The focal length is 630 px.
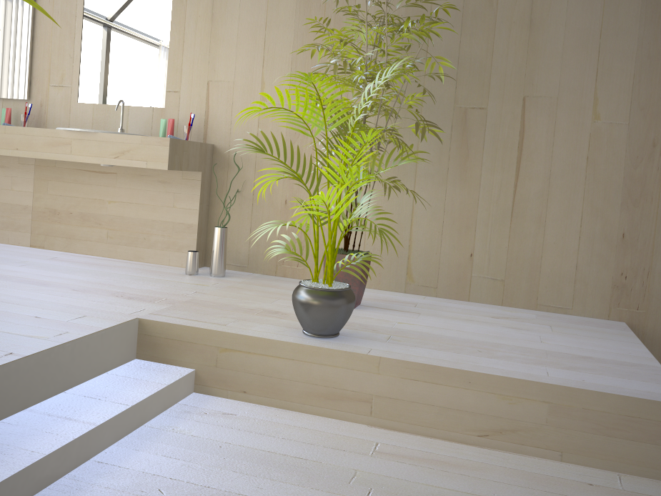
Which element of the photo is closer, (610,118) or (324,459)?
(324,459)

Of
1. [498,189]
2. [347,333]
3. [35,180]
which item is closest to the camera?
[347,333]

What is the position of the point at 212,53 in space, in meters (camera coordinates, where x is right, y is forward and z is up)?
(-0.73, 3.88, 1.21)

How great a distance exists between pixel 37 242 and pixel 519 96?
3.17 meters

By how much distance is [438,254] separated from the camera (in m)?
3.62

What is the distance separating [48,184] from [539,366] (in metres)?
3.27

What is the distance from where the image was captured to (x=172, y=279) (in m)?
3.51

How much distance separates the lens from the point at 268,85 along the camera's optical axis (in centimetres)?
380

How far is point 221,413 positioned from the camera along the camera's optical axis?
2.40 metres

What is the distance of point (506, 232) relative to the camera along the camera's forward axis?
350cm

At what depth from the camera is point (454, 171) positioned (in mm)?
3549

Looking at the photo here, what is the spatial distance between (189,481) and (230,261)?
219 centimetres

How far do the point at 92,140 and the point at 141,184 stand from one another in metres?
0.47

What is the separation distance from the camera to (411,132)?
3.59 meters

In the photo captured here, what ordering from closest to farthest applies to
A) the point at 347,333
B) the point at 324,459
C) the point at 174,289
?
the point at 324,459 → the point at 347,333 → the point at 174,289

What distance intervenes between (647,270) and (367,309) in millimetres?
1501

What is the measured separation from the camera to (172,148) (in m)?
3.47

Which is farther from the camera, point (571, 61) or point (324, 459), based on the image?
point (571, 61)

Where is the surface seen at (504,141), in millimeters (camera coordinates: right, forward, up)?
(961, 3460, 587)

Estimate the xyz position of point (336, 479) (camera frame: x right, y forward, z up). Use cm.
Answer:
(2, 196, -70)

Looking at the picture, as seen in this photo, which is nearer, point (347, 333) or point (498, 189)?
point (347, 333)

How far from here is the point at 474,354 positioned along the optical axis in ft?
8.20

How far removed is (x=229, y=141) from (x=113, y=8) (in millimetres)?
1201
